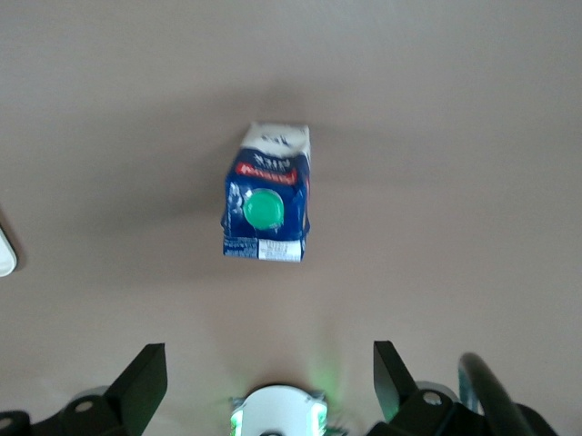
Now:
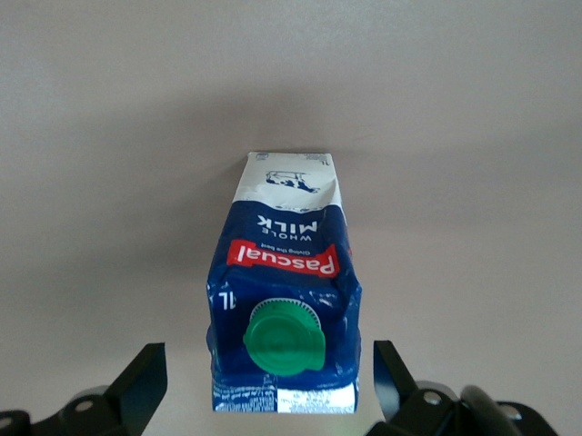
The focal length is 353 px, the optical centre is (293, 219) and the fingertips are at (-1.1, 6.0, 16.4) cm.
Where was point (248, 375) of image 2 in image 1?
[244, 232]
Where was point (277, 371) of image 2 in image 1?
[259, 226]
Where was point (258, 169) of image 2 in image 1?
[257, 130]
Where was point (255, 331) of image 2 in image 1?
[249, 204]
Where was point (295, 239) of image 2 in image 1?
[275, 167]
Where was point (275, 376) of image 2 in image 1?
[258, 231]
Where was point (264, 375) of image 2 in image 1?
[253, 233]
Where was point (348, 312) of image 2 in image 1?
[297, 198]
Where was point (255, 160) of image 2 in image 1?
[255, 125]
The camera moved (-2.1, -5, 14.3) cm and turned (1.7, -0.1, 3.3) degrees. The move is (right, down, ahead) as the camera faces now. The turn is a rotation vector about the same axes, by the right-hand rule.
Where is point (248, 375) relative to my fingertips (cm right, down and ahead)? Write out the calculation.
In image 1: (244, 232)
Lens distortion: small
Corrected for the turn = (244, 232) rotated by (-1.7, 0.1, -3.3) degrees = (246, 245)
Parallax in y = 245 - 375 = -130 px
Pixels from centre = 245 - 219 = 26 px
Depth = (focal length · move down - pixels from centre · move ahead) / parallax = (353 · (-5) - 26 · 14.3) / (-130) = (-1765 - 371.8) / (-130) = -2136.8 / (-130) = 16.4 cm
Right of the camera = (x - centre x) · depth / focal length = (248 - 293) · 16.4 / 353 = -2.1 cm
Down from the camera = (y - centre y) · depth / focal length = (375 - 219) · 16.4 / 353 = 7.2 cm
From the fingertips = (right, down, depth) - fingertips = (-2.1, 7.2, 16.4) - (-1.1, 6.0, 16.4) = (-1.0, 1.2, 0.0) cm
Would the fingertips close on that exact spot? maybe
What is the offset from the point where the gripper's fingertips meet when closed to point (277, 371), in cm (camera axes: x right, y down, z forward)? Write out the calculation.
In image 1: (259, 226)
Lens distortion: small
Corrected for the turn = (259, 226) rotated by (-1.7, 0.1, -3.3) degrees = (260, 238)
Parallax in y = 238 - 371 = -133 px
Pixels from centre = 238 - 219 = 19 px
Depth = (focal length · move down - pixels from centre · move ahead) / parallax = (353 · (-5) - 19 · 14.3) / (-133) = (-1765 - 271.7) / (-133) = -2036.7 / (-133) = 15.3 cm
Right of the camera = (x - centre x) · depth / focal length = (277 - 293) · 15.3 / 353 = -0.7 cm
Down from the camera = (y - centre y) · depth / focal length = (371 - 219) · 15.3 / 353 = 6.6 cm
From the fingertips = (right, down, depth) - fingertips = (-0.7, 6.6, 15.3) - (-1.1, 6.0, 16.4) = (0.4, 0.6, -1.1) cm
Would the fingertips close on that exact spot? yes
